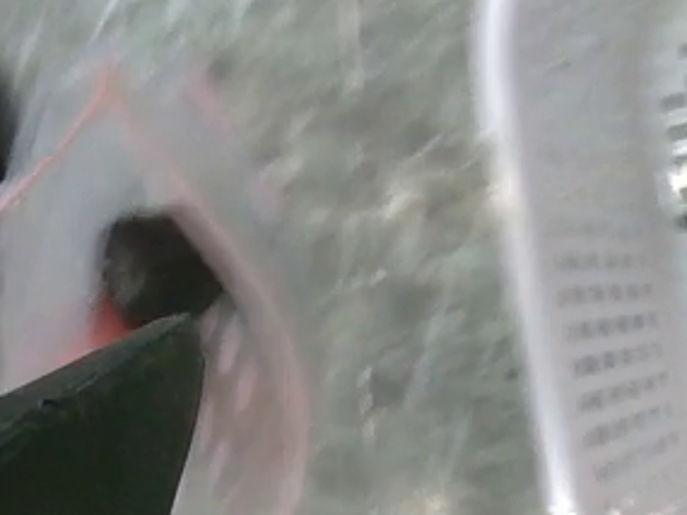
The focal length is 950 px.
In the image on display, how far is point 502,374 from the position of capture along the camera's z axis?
0.395 meters

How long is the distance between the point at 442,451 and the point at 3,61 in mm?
358

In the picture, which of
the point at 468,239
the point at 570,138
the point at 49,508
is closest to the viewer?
the point at 49,508

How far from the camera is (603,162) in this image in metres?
0.334

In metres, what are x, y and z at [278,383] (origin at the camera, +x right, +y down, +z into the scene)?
(-0.030, 0.060, 0.467)

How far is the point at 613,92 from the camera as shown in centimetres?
34.4

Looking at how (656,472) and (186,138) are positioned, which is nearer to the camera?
(656,472)

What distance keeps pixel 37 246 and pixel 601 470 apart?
0.376 m

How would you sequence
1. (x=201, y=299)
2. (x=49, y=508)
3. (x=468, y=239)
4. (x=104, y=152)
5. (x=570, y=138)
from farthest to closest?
(x=104, y=152) > (x=201, y=299) > (x=468, y=239) > (x=570, y=138) > (x=49, y=508)

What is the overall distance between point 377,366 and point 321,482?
64 millimetres

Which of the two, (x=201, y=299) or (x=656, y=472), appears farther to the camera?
(x=201, y=299)

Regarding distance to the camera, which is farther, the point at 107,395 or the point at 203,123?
the point at 203,123

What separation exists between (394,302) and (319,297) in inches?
1.64

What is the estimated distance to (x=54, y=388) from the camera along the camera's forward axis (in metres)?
0.118

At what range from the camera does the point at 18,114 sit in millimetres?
581

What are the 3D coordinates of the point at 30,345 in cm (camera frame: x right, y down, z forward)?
(-17.1, 4.8, 56.1)

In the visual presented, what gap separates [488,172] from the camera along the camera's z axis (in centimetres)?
39.8

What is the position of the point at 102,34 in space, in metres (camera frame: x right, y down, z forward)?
(-0.129, -0.122, 0.538)

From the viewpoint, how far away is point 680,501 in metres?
0.329

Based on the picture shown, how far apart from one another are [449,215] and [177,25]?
0.191 metres

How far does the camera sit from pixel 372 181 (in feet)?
1.423

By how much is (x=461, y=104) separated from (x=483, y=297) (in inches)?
3.29

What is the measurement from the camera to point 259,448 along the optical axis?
1.557ft
